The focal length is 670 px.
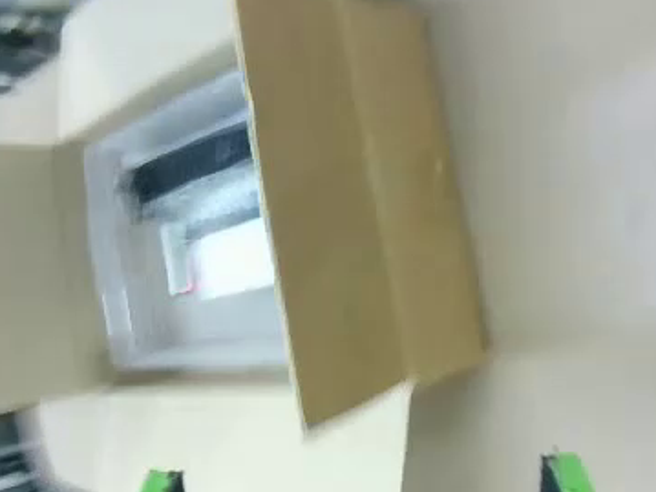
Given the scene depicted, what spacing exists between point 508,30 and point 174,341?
0.407 metres

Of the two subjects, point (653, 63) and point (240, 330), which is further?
point (240, 330)

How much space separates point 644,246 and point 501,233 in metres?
0.103

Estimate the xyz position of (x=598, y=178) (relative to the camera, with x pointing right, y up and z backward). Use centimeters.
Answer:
(16.8, 4.4, -39.1)

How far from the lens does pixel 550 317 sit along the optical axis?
420mm

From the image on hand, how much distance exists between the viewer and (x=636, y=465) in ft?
1.239

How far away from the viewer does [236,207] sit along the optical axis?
554 millimetres

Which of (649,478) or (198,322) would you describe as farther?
(198,322)

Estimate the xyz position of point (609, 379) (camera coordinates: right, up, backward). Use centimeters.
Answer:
(17.9, -8.2, -39.2)

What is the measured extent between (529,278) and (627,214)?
8.3cm

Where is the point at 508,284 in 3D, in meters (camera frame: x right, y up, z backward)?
(0.124, -0.025, -0.443)

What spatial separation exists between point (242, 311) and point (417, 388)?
163 mm

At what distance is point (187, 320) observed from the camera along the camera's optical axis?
61.0cm

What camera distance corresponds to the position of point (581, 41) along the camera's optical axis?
15.44 inches

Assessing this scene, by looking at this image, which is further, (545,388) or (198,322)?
(198,322)

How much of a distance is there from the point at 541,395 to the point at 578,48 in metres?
0.230

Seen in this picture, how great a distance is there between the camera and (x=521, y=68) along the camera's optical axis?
0.424m

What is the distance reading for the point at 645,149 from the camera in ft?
1.206

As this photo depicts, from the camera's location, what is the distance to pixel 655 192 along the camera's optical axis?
365mm

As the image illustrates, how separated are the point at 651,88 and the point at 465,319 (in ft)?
0.627

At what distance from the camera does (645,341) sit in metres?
0.373
